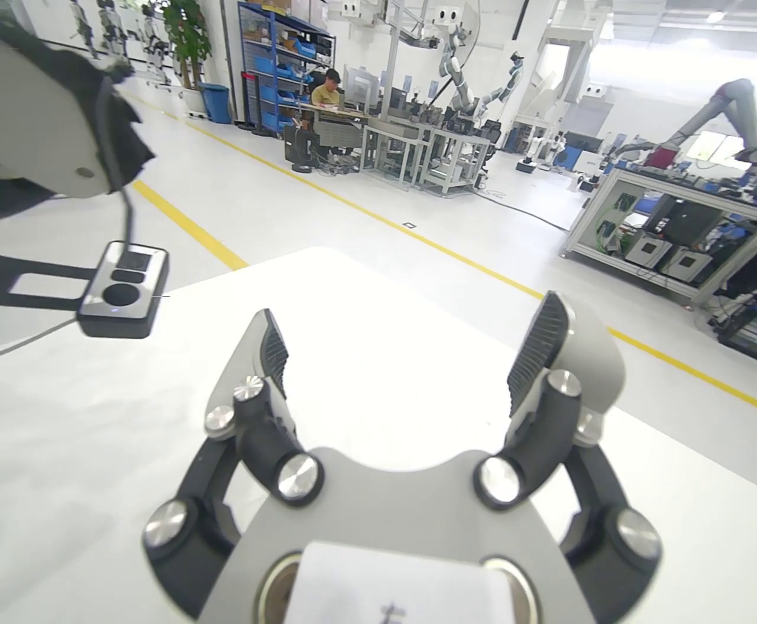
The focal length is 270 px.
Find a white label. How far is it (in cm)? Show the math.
Location: (343, 584)
Opposite edges: (295, 582), (507, 582)
Apparent size = 507 - 295 = 212 px
True size ≈ 3.5 cm
Depth = focal length × true size / apparent size = 270 × 3.5 / 212 = 4.5 cm
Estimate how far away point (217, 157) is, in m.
3.083
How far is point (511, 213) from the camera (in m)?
3.827
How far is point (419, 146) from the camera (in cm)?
368.6
